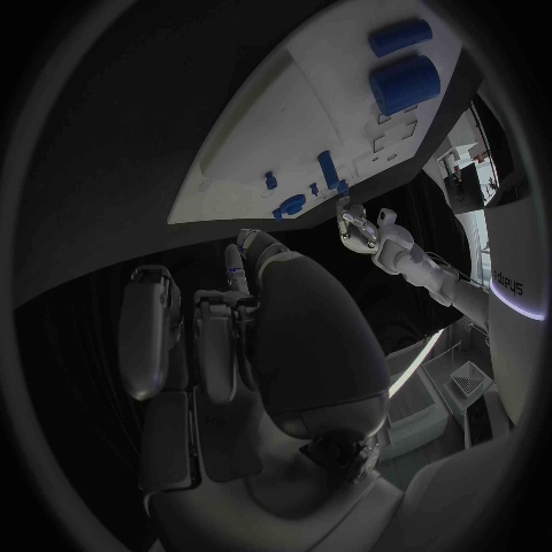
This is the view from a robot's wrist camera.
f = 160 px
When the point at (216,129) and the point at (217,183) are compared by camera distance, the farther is the point at (217,183).
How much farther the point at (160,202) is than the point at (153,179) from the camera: 3.4 cm.
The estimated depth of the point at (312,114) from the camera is 9.8 cm.
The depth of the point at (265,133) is 10.3 cm.
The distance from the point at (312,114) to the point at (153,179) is 15.0 cm.
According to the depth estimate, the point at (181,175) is 12.8 cm from the camera.
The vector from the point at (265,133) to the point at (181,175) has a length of 9.0 cm.
